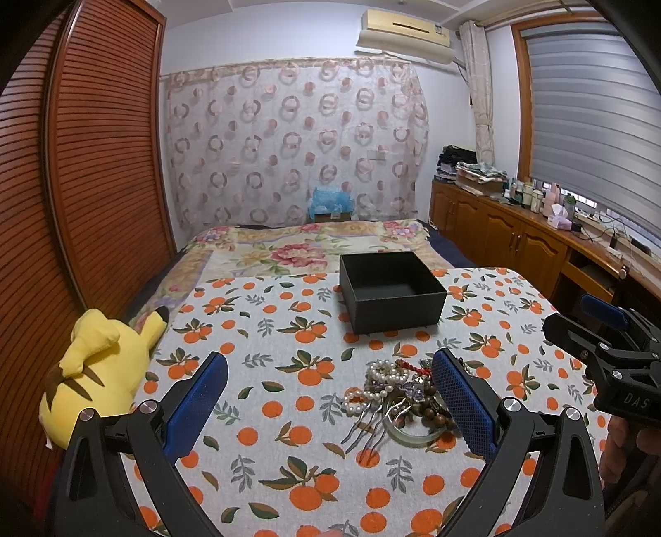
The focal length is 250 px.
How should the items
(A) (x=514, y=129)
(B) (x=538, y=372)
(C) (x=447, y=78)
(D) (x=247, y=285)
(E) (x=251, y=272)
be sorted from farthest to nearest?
(C) (x=447, y=78) → (A) (x=514, y=129) → (E) (x=251, y=272) → (D) (x=247, y=285) → (B) (x=538, y=372)

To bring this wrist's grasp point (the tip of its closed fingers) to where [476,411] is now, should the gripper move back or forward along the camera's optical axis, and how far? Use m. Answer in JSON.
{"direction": "back", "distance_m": 0.064}

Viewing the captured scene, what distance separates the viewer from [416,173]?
210.0 centimetres

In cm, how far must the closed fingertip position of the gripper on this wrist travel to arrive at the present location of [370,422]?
14.5

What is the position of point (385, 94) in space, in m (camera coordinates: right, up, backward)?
(0.474, 1.597, -1.712)

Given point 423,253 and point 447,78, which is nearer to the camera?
point 423,253

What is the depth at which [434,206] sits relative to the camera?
2228 millimetres

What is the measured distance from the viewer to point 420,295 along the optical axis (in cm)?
30.9

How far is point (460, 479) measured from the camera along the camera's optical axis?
0.507 ft

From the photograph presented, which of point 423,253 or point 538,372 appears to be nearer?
point 538,372

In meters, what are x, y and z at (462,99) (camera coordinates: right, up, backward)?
(1.275, 1.749, -1.727)

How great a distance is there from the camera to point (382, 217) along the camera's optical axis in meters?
2.224

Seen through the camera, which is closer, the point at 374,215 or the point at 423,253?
the point at 423,253

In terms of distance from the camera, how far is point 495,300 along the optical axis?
0.388 m

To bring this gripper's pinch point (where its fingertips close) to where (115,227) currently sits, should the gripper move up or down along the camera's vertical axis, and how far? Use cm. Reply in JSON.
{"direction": "up", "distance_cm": 24.0}

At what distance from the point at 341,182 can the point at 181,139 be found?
148.8 cm

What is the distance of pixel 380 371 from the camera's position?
25.5 centimetres

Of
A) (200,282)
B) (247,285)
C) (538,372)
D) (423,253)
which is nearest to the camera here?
(538,372)

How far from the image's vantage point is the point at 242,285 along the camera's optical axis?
0.439 metres

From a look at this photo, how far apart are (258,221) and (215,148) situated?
768mm

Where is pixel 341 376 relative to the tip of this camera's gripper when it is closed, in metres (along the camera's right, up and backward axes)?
(0.012, -0.073, -0.143)

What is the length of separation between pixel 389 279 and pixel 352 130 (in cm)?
192.5

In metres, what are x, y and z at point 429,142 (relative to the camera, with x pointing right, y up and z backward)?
(0.920, 1.284, -1.969)

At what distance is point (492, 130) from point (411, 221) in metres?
1.273

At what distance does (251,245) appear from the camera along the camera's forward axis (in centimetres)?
133.4

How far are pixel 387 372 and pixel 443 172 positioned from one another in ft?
7.577

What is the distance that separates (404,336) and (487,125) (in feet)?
7.408
